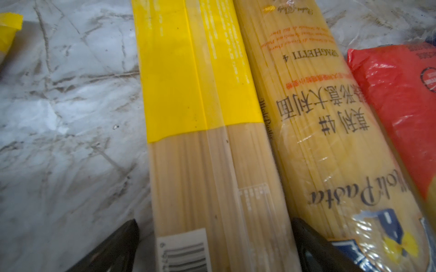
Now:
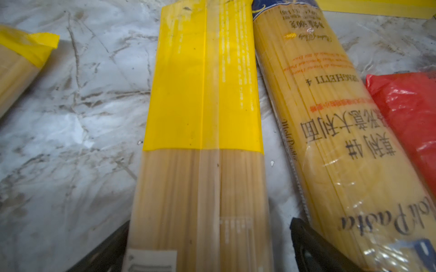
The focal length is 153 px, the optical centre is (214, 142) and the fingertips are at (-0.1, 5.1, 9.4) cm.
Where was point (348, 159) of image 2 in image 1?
[320, 135]
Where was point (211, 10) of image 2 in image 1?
out of view
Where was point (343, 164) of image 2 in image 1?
[315, 140]
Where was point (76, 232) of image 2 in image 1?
[54, 216]
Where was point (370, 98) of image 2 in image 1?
[349, 73]
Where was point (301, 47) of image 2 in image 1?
[280, 21]
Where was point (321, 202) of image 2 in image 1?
[294, 178]
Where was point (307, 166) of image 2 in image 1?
[282, 145]
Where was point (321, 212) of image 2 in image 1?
[294, 188]
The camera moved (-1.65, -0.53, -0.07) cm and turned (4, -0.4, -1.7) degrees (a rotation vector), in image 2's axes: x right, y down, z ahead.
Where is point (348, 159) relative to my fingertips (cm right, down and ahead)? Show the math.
Same point in image 1: (320, 135)
Lens distortion: small
Corrected for the turn = (320, 135) rotated by (-4, 0.4, 1.7) degrees = (322, 149)
Shift in x = 322 - 348 = -26 px
Pixels from centre = 322 - 214 = 108 px
Depth = (focal length * move right - pixels from centre * move ahead) / shift = (153 * (-1.65) - 108 * (-0.07)) / (-26) = (-252.45 - (-7.56)) / (-26) = -244.89 / (-26) = 9.4 cm
Right of the camera = (x - centre x) * depth / focal length = (348 - 214) * 9.4 / 153 = 8.2 cm
Down from the camera = (y - centre y) * depth / focal length = (159 - 142) * 9.4 / 153 = 1.0 cm
From the fingertips = (right, down, depth) - fingertips = (8.2, 1.0, 9.4) - (-0.1, 5.1, 9.4) = (8.3, -4.1, 0.0) cm
Between the fingers? no
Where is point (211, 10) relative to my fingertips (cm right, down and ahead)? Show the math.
Same point in image 1: out of view, so can't triangulate
Depth ~ 12.6 cm
Right of the camera ~ -0.3 cm
Down from the camera ~ -10.2 cm
From the fingertips = (right, down, depth) - fingertips = (-0.3, -10.2, 12.6) - (-0.1, 5.1, 9.4) = (-0.2, -15.3, 3.2) cm
Between the fingers? no
